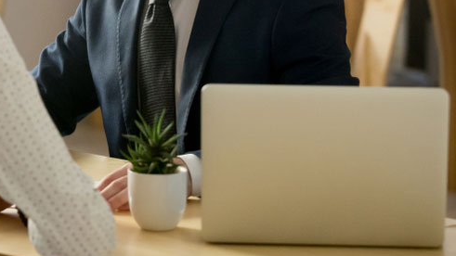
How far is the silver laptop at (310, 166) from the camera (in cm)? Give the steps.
Opposite edges: (201, 163), (447, 168)
True size ≈ 32.9 cm
Apparent size = √((447 − 201)² + (168 − 163)²) = 246 px
Focal length ≈ 2010 px
Distance from the camera = focal length × true size / apparent size = 2010 × 32.9 / 246 = 268.8 cm
